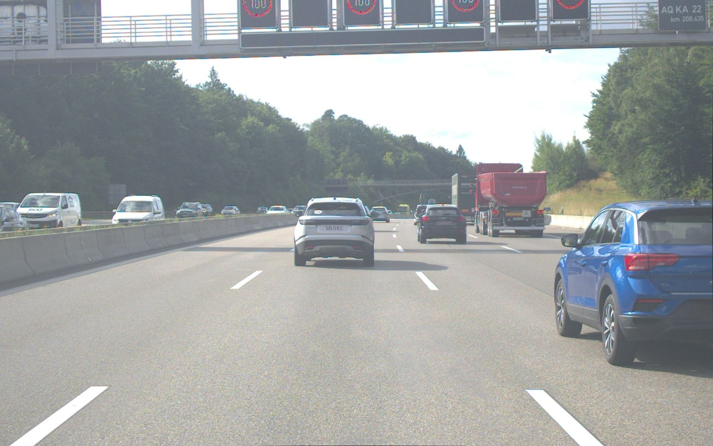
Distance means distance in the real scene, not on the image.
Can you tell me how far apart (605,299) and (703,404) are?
296 cm

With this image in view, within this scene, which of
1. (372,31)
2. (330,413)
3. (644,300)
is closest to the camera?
(330,413)

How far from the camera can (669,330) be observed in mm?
10174

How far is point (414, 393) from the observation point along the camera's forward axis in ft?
33.8

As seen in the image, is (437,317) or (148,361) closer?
(148,361)

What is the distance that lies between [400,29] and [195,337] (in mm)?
33515

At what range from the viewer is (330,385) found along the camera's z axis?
10.6 meters

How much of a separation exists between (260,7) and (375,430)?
39.6 metres

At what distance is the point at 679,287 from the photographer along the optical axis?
1011 cm

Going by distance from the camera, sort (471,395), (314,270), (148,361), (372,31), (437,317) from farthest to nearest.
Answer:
(372,31) > (314,270) > (437,317) > (148,361) > (471,395)

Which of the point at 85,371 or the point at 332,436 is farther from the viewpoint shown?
the point at 85,371

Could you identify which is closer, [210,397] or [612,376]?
[210,397]

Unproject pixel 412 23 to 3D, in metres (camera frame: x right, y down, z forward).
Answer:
(2.13, -7.12, 46.74)

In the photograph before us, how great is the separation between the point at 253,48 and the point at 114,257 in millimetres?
16468

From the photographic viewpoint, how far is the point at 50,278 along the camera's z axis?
81.1 ft

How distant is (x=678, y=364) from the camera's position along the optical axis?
10.3 metres

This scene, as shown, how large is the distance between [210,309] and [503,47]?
3224 cm

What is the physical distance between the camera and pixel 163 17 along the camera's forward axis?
1887 inches

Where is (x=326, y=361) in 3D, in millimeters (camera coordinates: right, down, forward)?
(-262, 1364, 12240)

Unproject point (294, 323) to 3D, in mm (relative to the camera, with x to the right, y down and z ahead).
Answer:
(-750, 1312, 16098)

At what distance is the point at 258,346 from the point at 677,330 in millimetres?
4948

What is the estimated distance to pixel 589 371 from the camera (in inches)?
456

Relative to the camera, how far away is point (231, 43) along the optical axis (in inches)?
1876
